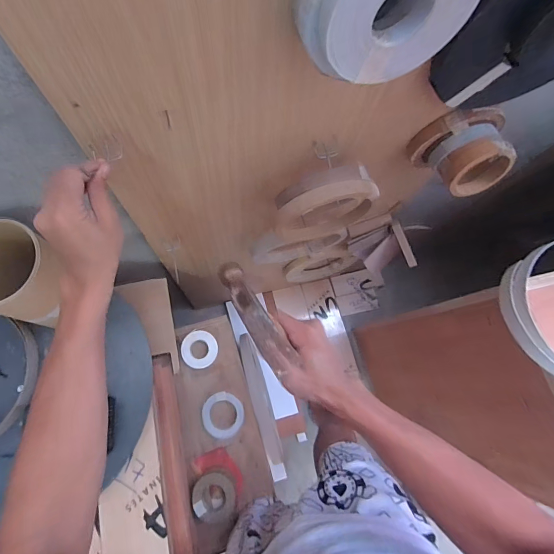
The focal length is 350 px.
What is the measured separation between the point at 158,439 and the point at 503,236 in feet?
3.712

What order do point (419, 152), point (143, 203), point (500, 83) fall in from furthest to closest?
1. point (419, 152)
2. point (143, 203)
3. point (500, 83)

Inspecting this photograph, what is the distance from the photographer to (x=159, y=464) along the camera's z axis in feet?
2.294

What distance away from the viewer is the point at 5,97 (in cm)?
31.5

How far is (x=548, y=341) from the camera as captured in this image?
0.666 meters

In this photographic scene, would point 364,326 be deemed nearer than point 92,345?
No

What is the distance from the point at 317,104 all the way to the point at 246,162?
0.134 meters

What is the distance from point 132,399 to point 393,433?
0.510 meters

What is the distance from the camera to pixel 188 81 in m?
0.345

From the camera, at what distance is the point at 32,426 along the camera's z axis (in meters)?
0.315

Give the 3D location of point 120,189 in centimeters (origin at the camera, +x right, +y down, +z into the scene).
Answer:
(-24.1, -13.4, 49.0)

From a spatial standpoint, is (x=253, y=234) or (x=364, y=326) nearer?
(x=253, y=234)

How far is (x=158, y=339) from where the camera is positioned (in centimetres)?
81.5

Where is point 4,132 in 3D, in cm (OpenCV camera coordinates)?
(-32.3, -17.1, 35.9)

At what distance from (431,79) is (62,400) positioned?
0.561 m

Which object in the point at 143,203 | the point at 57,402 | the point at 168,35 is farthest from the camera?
the point at 143,203

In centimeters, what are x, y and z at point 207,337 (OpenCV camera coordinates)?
(-17.6, 14.3, 83.8)

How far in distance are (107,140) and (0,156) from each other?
14.7 cm

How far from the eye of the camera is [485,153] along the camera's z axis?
0.539 meters

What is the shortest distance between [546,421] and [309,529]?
0.437 metres

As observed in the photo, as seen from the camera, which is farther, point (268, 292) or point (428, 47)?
point (268, 292)

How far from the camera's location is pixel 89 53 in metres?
0.282

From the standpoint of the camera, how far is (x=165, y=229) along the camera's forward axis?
667mm
